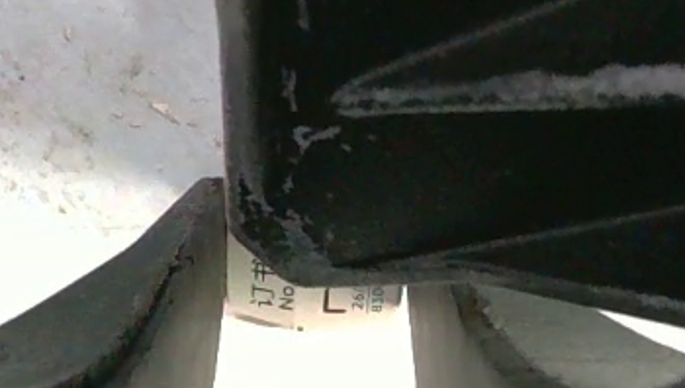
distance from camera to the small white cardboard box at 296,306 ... 14 centimetres.
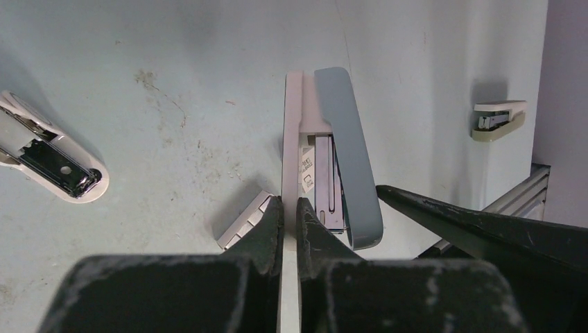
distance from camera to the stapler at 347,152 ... 15 centimetres.
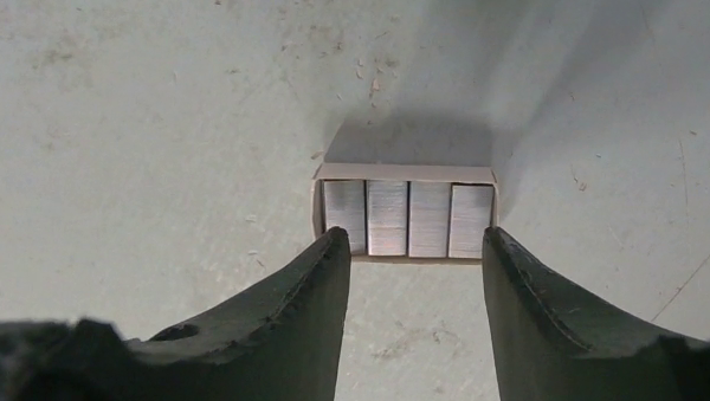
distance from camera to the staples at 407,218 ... 16 centimetres.
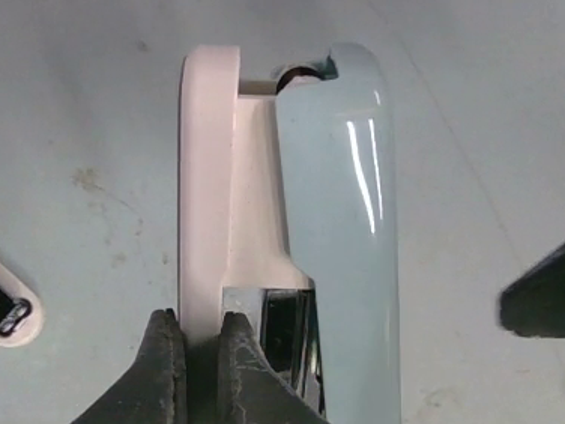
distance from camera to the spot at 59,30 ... 31 centimetres.
